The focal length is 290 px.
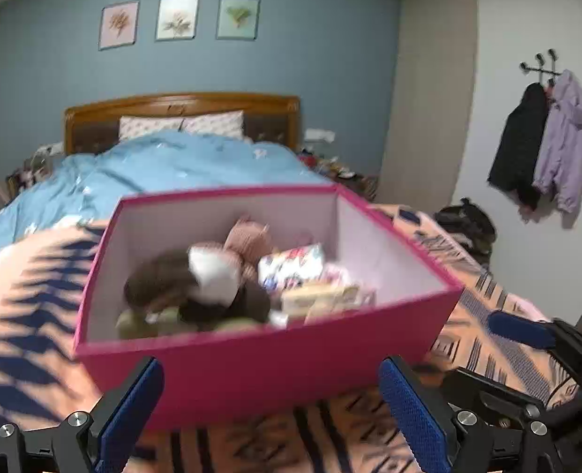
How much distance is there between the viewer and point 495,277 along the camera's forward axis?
1.407 meters

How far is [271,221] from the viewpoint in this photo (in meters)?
0.391

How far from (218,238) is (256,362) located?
0.773 ft

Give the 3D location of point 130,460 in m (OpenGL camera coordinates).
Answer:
(-0.117, -0.160, -0.139)

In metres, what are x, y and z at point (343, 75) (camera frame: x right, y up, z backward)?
(0.439, 1.323, -2.074)

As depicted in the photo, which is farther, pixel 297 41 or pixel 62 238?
pixel 297 41

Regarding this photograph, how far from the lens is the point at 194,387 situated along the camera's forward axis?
0.152 metres

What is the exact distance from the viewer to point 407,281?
0.285 metres

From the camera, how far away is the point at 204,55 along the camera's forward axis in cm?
176.7

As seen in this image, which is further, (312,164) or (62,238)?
(312,164)

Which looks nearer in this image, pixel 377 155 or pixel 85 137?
pixel 85 137

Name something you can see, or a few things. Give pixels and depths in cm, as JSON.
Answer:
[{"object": "pink box", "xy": [261, 371], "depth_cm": 16.5}, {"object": "blue duvet", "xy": [177, 160], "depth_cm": 133.3}, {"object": "pink knitted bear", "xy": [247, 237], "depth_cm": 33.9}, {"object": "dark bag", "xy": [465, 226], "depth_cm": 142.3}, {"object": "yellowish pack", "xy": [322, 298], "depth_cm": 25.7}, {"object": "floral pack", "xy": [294, 261], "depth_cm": 32.2}]

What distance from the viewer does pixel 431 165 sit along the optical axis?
1.913 metres

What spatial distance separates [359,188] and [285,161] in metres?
0.814

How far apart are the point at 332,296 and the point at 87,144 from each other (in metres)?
2.205

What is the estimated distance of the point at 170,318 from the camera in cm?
21.2

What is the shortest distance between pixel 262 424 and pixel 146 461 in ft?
0.321

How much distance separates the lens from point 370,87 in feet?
7.093
